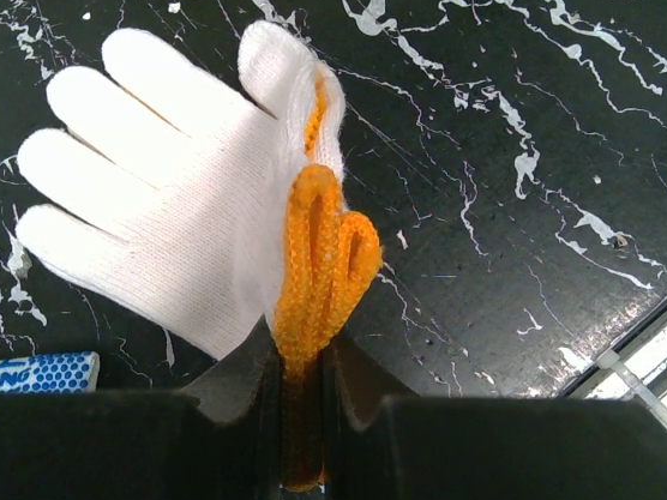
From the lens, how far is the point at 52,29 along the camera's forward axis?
242mm

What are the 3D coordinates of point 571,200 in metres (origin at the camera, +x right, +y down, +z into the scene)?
(0.102, -0.021, 0.208)

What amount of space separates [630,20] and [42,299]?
0.302 metres

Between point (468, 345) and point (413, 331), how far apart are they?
0.078 ft

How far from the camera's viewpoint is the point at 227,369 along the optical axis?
0.091 m

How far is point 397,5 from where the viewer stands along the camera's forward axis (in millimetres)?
227

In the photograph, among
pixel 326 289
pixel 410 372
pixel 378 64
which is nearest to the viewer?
pixel 326 289

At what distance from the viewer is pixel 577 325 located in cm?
20.0

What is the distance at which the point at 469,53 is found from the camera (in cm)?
22.1

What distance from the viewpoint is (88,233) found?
0.210 m

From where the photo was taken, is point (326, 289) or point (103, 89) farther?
point (103, 89)

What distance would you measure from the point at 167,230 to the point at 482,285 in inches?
5.53

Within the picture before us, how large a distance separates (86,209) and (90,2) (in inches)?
4.64

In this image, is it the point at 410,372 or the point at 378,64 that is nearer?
the point at 410,372

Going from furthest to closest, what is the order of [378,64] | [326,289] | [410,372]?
[378,64]
[410,372]
[326,289]

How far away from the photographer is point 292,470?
0.368 ft

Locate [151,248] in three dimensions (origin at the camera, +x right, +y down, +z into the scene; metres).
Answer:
(-0.082, -0.001, 0.207)

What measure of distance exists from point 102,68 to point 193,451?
0.252 meters

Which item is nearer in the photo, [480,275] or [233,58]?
[480,275]

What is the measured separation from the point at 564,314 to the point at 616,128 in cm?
8.4

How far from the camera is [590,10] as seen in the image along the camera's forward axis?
0.719ft

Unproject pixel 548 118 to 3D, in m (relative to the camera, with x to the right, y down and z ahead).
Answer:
(0.095, -0.058, 0.214)

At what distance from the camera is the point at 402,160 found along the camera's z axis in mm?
216
